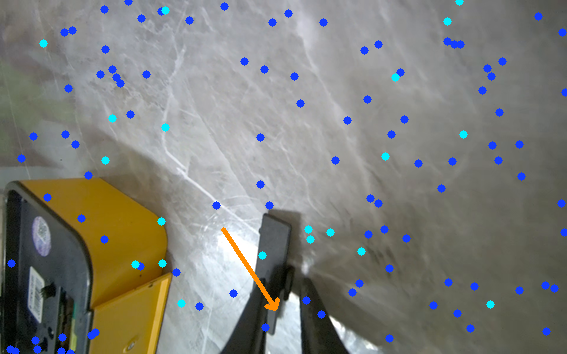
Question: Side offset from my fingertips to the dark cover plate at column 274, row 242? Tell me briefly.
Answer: About 0.5 centimeters to the left.

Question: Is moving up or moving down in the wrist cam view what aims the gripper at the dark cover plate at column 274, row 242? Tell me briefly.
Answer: Direction: up.

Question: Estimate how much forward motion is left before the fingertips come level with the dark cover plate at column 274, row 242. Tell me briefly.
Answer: About 1.2 centimeters.

